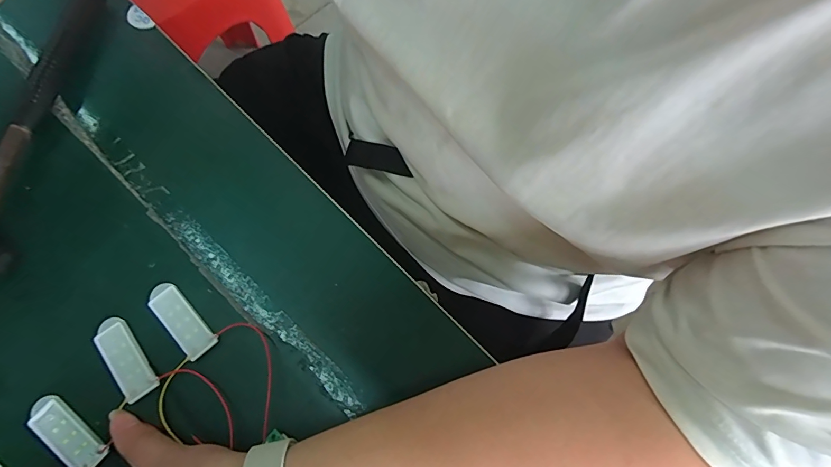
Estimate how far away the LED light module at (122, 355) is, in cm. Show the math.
Edges: (103, 321), (145, 395)
Real size ≈ 5.5 cm
Apparent size = √((145 − 103)² + (395 − 321)²) = 85 px
Focal length ≈ 420 px
Distance from the camera = focal length × real size ÷ apparent size = 420 × 5.5 ÷ 85 = 27.2 cm
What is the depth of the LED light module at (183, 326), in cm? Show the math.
Edges: (153, 289), (206, 352)
Real size ≈ 5.5 cm
Apparent size = √((206 − 153)² + (352 − 289)²) = 82 px
Distance from the camera = focal length × real size ÷ apparent size = 420 × 5.5 ÷ 82 = 28.2 cm
